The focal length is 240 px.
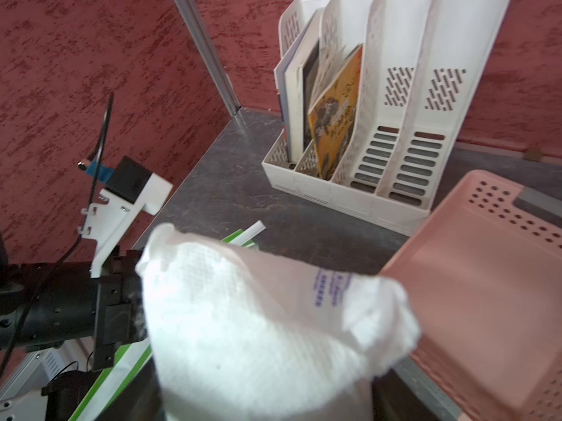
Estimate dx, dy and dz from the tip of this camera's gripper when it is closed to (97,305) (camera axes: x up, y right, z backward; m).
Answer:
(-0.017, -0.134, -0.071)

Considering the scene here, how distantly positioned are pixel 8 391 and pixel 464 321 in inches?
37.99

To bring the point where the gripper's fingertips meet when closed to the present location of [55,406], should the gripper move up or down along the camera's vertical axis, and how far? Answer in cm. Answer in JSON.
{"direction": "down", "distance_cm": 21.7}

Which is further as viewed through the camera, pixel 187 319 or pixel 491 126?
pixel 491 126

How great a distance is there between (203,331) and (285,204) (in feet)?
1.646

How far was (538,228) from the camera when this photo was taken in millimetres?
388

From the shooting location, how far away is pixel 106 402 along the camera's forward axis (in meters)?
0.067

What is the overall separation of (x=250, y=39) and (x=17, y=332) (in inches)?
26.76

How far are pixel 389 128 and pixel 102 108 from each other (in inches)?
26.91

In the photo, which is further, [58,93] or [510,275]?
[58,93]

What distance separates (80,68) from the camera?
46.1 cm

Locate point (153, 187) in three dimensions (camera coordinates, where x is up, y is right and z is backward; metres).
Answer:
(0.019, -0.111, -0.196)

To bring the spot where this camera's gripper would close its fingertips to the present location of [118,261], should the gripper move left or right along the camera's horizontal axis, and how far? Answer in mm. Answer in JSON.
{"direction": "left", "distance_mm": 135}

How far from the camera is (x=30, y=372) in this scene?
0.527 meters

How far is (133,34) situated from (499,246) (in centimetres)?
83.8

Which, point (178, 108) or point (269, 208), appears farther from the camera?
point (178, 108)

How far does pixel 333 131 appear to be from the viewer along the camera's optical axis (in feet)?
1.433

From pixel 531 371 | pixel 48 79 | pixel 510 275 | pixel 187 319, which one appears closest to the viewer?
pixel 187 319

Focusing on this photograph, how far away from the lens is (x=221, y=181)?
0.656m

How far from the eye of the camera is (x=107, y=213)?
7.25 inches

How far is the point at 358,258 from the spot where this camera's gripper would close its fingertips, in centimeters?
39.9

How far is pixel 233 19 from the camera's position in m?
0.581

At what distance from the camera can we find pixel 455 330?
0.378 m

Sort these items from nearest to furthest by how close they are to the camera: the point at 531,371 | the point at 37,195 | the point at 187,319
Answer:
the point at 187,319, the point at 531,371, the point at 37,195

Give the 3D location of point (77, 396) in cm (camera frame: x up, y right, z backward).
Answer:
(-26.5, -31.0, -33.9)

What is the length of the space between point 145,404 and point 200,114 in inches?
31.51

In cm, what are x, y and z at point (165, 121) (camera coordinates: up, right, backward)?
(24.0, -33.5, -65.5)
